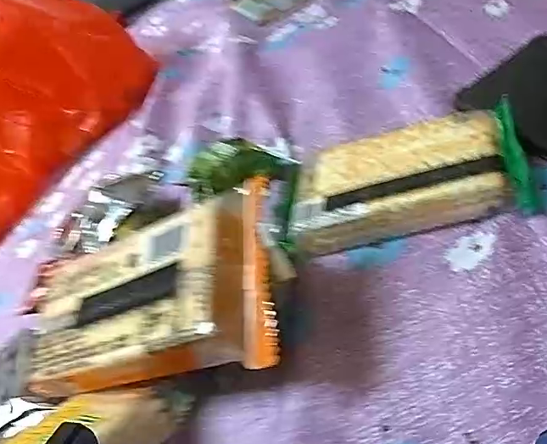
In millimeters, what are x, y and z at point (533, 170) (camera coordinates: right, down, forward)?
(109, -24, 201)

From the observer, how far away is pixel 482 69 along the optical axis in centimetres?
26.4

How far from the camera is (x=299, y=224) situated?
0.724 feet

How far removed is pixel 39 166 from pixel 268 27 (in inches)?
9.52

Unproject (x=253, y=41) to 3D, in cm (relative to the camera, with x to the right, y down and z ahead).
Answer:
(-1.9, -15.9, 43.8)

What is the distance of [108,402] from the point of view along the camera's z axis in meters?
0.19

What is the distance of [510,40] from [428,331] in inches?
7.74

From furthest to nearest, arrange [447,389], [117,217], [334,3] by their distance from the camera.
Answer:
[334,3] > [117,217] > [447,389]

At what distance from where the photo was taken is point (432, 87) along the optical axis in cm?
27.2

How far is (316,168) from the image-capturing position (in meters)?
0.24

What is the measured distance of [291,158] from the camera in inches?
11.34

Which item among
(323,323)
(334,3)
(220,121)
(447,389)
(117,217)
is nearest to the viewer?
(447,389)

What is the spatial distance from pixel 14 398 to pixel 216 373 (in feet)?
0.36

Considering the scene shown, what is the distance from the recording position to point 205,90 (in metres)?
0.41

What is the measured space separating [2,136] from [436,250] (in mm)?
387

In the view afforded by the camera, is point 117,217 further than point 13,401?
Yes

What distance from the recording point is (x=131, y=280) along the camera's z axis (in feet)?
0.63

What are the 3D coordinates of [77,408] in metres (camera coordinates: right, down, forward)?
(-0.081, 0.074, 0.191)

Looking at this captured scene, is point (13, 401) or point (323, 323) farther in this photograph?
point (13, 401)

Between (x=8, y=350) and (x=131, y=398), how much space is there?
123mm

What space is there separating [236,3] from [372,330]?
1.532 ft

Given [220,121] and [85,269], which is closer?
[85,269]

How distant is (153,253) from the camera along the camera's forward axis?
19.2cm
